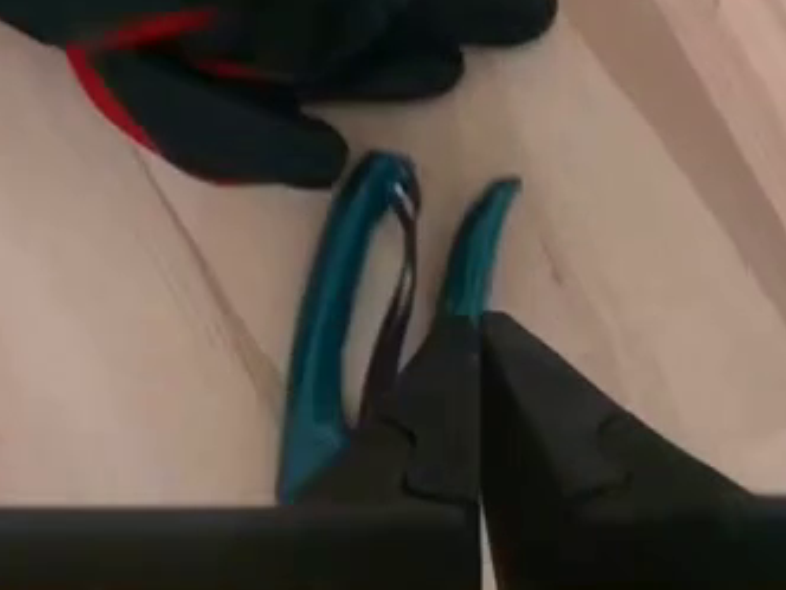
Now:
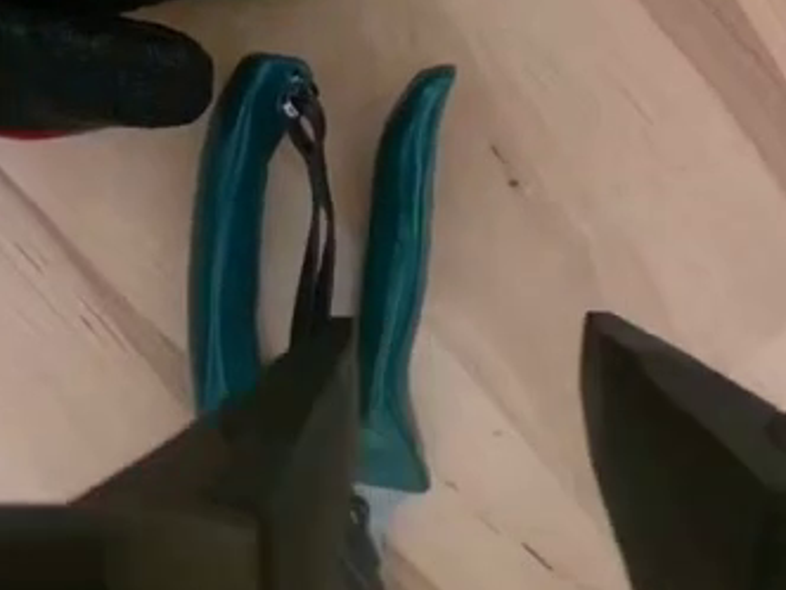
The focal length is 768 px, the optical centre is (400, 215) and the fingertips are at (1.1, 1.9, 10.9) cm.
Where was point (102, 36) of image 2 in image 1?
[283, 120]
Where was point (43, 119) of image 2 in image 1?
[232, 170]
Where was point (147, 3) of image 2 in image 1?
[315, 102]
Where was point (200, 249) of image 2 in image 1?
[309, 294]
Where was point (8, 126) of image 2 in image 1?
[209, 172]
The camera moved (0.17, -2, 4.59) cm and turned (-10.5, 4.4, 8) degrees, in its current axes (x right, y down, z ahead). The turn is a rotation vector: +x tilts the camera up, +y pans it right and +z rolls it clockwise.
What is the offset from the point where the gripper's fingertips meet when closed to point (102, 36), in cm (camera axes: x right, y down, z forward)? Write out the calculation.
Match in image 1: (283, 120)
Lens distortion: small
With the camera's turn undone = (283, 120) rotated by (10.5, -4.4, -8) degrees = (193, -7)
Shift in x = 193 - 102 = 91 px
Pixels from centre = 193 - 400 = -207 px
Depth = (focal length × move right - pixels from centre × move ahead) / shift = (768 × 0.17 - (-207) × 4.59) / 91 = (130.56 - (-950.13)) / 91 = 1080.69 / 91 = 11.9 cm
Right of the camera = (x - centre x) × depth / focal length = (102 - 400) × 11.9 / 768 = -4.6 cm
Down from the camera = (y - centre y) × depth / focal length = (36 - 215) × 11.9 / 768 = -2.8 cm
From the fingertips = (right, down, depth) - fingertips = (-4.6, -2.8, 11.9) - (1.1, 1.9, 10.9) = (-5.7, -4.7, 1.0) cm
Would the fingertips close on that exact spot? no
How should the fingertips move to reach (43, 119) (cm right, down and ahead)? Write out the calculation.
Match in image 1: (232, 170)
Lens distortion: small
With the camera's turn undone = (232, 170) rotated by (10.5, -4.4, -8) degrees = (149, 53)
Shift in x = 149 - 43 = 106 px
Pixels from centre = 149 - 400 = -251 px
Depth = (focal length × move right - pixels from centre × move ahead) / shift = (768 × 0.17 - (-251) × 4.59) / 106 = (130.56 - (-1152.09)) / 106 = 1282.65 / 106 = 12.1 cm
Right of the camera = (x - centre x) × depth / focal length = (43 - 400) × 12.1 / 768 = -5.6 cm
Down from the camera = (y - centre y) × depth / focal length = (119 - 215) × 12.1 / 768 = -1.5 cm
From the fingertips = (right, down, depth) - fingertips = (-5.6, -1.5, 12.1) - (1.1, 1.9, 10.9) = (-6.7, -3.4, 1.2) cm
Would the fingertips close on that exact spot? no
